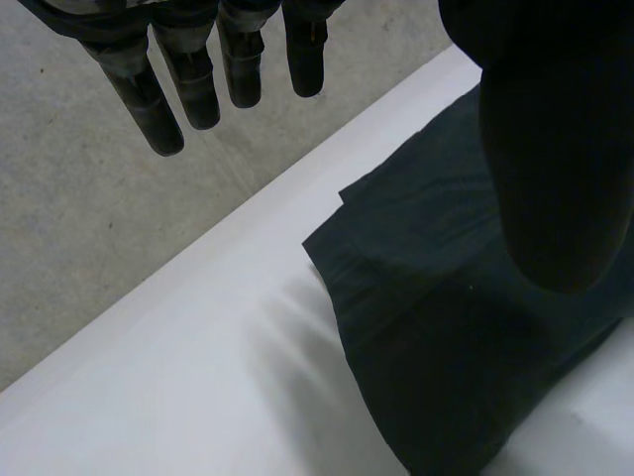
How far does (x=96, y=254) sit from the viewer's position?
1.967 ft

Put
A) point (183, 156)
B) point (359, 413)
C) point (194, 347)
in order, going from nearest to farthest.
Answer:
point (359, 413) < point (194, 347) < point (183, 156)

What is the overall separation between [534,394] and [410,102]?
53.0 cm

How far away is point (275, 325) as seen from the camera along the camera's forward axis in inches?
11.44

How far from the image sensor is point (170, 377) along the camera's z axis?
313 millimetres

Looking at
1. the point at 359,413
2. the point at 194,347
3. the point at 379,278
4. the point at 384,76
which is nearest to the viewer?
the point at 359,413

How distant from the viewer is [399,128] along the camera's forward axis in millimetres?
522

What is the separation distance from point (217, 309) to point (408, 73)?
65.4cm

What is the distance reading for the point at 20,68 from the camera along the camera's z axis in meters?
0.521

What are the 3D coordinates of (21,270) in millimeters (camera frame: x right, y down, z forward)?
(-431, 42, 560)

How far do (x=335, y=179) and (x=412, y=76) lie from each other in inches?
16.12

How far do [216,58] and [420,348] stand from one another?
1.945 feet

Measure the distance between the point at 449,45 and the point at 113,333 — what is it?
0.833 m

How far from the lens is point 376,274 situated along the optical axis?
26.2 cm

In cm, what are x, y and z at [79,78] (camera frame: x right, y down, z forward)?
(-34.1, -23.3, 55.2)

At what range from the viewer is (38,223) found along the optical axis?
1.836 feet

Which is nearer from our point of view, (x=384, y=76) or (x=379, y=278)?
(x=379, y=278)

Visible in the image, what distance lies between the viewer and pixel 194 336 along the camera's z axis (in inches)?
13.71

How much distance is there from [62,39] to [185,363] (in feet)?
1.649

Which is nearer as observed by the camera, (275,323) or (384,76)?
(275,323)

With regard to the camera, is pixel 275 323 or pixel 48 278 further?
pixel 48 278

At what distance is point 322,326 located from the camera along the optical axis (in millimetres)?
259

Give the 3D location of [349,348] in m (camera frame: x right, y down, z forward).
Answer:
(0.018, 0.062, 0.226)
